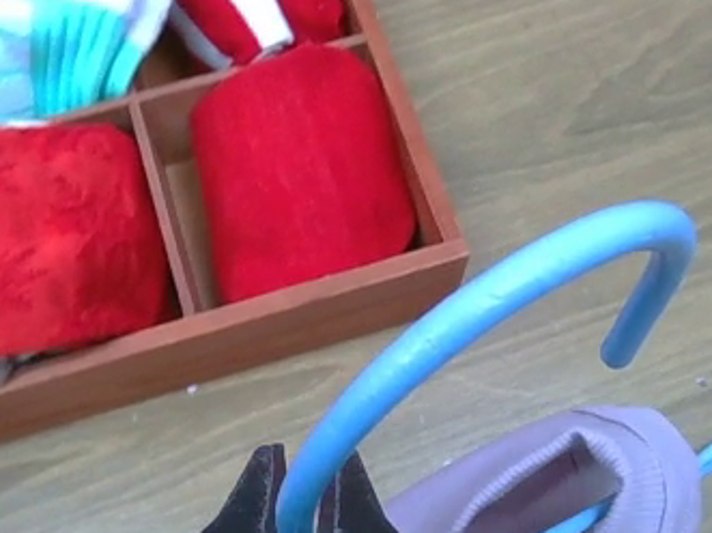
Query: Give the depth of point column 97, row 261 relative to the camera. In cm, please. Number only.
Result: 25.9
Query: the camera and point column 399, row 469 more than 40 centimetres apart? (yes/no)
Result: No
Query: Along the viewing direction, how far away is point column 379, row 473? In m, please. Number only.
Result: 0.290
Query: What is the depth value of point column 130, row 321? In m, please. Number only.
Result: 0.260
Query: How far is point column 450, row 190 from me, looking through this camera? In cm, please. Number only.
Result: 33.4
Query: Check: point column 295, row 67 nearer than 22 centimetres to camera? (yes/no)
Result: No
